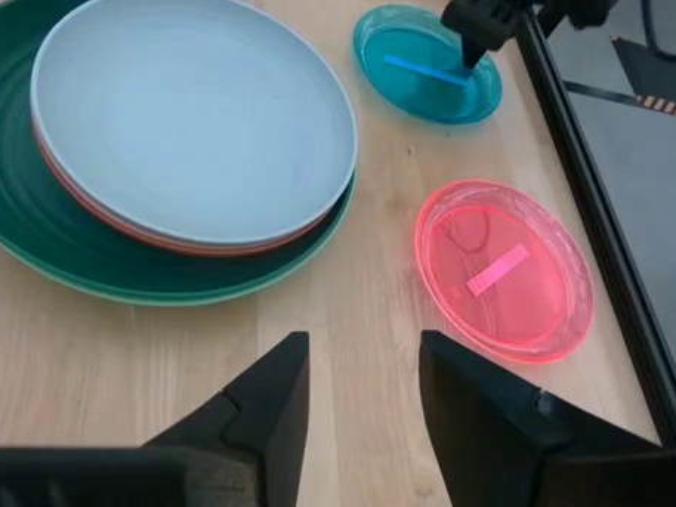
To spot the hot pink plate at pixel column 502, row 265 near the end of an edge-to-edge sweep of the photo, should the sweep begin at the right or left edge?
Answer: Left.
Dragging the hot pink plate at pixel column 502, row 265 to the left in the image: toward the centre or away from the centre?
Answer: Toward the centre.
